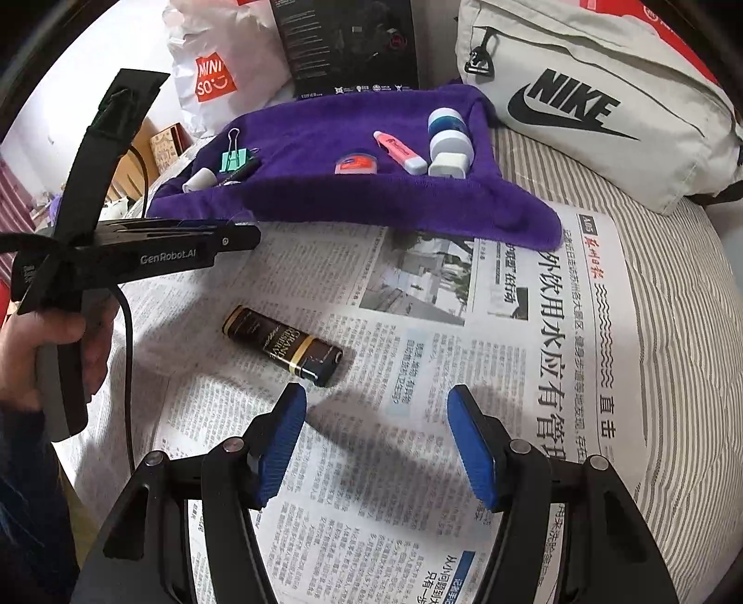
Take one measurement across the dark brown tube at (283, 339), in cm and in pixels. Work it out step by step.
Physical size ≈ 2.0 cm
Endpoints: (273, 360), (290, 326)
Apparent size = √((290 - 273)² + (360 - 326)²) = 38 px
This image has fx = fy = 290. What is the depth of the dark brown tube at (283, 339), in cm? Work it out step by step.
Distance = focal length · physical size / apparent size = 290 · 2.0 / 38 = 15.3 cm
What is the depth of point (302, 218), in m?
0.21
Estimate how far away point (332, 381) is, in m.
0.14
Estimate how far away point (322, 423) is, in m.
0.13
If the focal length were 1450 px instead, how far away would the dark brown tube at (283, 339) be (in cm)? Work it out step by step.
Distance = focal length · physical size / apparent size = 1450 · 2.0 / 38 = 76.3 cm
